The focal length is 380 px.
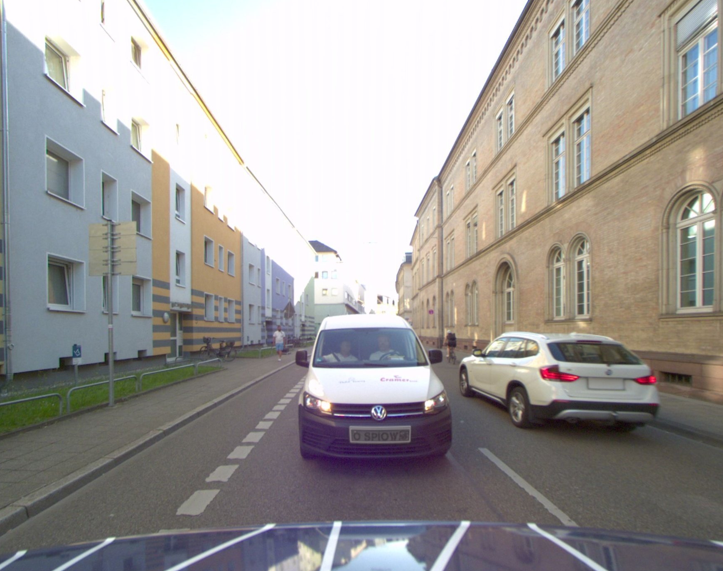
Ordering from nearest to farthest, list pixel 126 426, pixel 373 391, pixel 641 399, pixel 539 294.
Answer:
pixel 373 391 → pixel 641 399 → pixel 126 426 → pixel 539 294

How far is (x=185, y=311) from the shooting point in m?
15.8

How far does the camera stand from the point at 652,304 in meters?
9.57

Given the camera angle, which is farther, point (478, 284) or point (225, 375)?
point (478, 284)

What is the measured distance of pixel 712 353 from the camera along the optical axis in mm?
7826

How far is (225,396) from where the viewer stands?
893 cm

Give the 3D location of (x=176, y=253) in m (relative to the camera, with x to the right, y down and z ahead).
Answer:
(-7.70, -1.29, 15.45)

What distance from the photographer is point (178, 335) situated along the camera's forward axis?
52.0ft

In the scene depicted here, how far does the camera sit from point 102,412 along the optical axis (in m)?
6.56

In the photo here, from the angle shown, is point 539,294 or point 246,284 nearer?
point 539,294

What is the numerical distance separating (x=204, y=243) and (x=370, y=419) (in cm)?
1681

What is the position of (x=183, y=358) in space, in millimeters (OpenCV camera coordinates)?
(-7989, 3266, 16151)

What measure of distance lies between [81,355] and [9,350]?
202 centimetres

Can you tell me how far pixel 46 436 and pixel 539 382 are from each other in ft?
24.1

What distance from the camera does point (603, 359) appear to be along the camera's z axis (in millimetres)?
5092

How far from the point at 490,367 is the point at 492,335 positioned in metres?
13.6

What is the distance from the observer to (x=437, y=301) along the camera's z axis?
3239 centimetres

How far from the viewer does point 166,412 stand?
23.0 ft

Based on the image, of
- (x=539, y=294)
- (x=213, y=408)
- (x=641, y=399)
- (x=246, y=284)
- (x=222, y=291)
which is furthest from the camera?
(x=246, y=284)

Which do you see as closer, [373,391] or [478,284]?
[373,391]

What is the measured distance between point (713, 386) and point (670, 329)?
1.61 metres

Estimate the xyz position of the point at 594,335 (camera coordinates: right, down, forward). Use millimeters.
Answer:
(6885, 1532, 11608)

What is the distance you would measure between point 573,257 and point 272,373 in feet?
36.5
